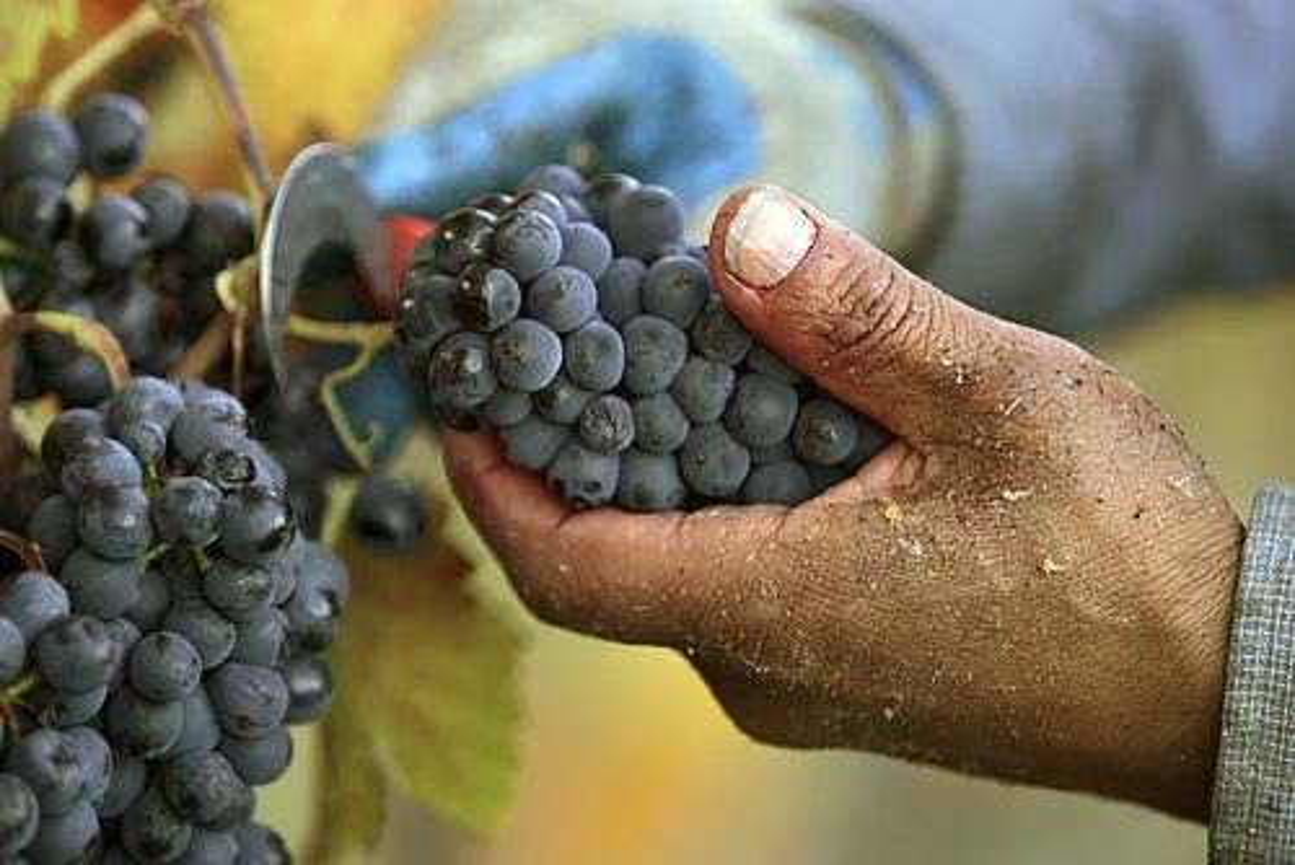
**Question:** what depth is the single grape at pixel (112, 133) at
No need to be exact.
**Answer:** I'd estimate 22 inches.

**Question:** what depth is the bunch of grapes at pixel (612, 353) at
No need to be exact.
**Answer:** I'd estimate 19 inches.

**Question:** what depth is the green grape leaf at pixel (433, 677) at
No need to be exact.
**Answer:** I'd estimate 24 inches.

